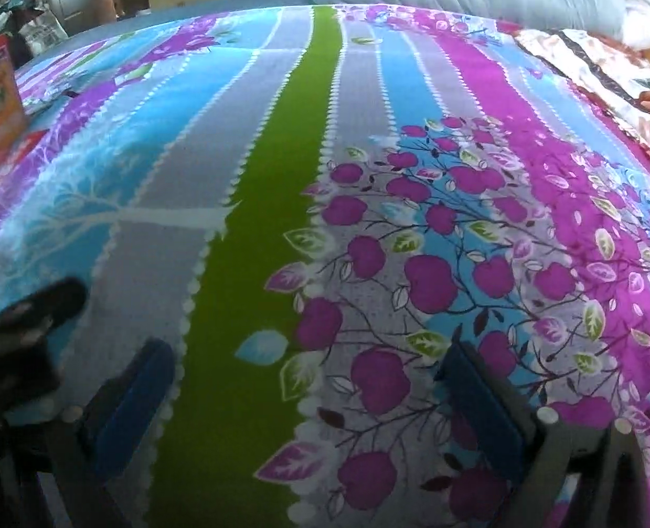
1. Please report the distance between the lens and pixel [456, 150].
It's roughly 7.6 inches from the lens.
2. Depth of pixel [561, 208] from the viewer?
Maybe 6.4 inches.
3. What's the 3D distance pixel [533, 165] to pixel [187, 154]?
approx 9.4 inches
4. How far into the scene is pixel [178, 354], counting from the camera?
Pixel [178, 354] sits about 4.2 inches away.
5. Which object has the greater depth, pixel [151, 74] or pixel [187, 154]?
Pixel [151, 74] is further away.
